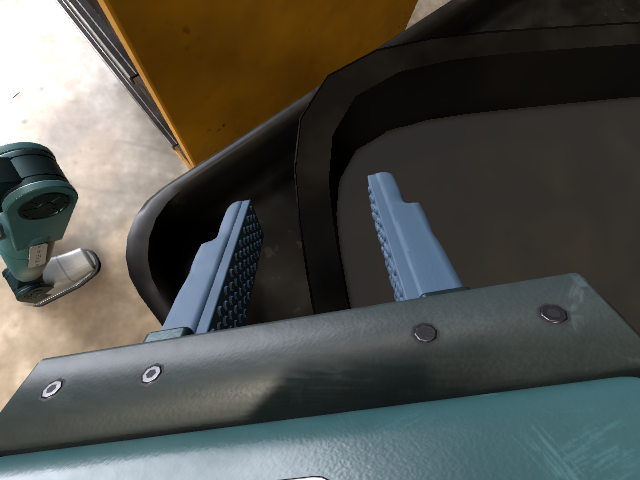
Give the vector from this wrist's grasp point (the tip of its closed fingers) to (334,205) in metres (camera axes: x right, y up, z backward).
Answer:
(0.011, 0.005, -0.038)

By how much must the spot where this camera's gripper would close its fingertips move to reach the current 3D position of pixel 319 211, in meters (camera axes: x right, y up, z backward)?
(0.003, -0.002, -0.002)

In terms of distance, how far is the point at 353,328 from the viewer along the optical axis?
0.063m

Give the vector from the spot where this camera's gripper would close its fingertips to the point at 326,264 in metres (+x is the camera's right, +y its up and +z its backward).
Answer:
(0.006, -0.025, 0.003)

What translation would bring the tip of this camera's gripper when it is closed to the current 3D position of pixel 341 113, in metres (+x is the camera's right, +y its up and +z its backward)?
(0.014, 0.047, -0.015)

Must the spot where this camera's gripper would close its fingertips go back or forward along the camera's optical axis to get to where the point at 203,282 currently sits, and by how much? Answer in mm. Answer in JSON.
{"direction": "back", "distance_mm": 47}

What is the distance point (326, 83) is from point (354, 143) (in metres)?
0.046

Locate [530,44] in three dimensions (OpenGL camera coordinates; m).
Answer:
(0.116, 0.108, -0.190)

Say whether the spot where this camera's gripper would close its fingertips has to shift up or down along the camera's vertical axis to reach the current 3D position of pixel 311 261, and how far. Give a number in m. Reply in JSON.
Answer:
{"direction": "down", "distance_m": 0.024}

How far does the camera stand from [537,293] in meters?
0.060

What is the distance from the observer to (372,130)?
207 millimetres

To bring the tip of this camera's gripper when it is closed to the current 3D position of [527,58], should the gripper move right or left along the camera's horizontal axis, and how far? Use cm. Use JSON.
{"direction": "right", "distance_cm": 12.0}

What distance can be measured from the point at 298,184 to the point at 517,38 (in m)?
0.150

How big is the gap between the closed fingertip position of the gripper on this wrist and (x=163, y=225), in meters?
0.087

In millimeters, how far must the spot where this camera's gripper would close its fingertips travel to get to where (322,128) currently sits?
40

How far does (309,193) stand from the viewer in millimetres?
154

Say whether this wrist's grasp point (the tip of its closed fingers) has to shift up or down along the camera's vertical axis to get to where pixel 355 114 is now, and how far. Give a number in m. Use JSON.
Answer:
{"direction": "up", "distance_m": 0.052}

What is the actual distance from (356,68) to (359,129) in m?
0.034

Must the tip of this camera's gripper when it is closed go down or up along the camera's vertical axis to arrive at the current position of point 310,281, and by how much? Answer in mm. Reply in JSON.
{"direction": "down", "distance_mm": 32}

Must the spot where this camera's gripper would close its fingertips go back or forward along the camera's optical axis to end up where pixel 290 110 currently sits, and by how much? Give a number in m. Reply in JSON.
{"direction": "forward", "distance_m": 0.045}
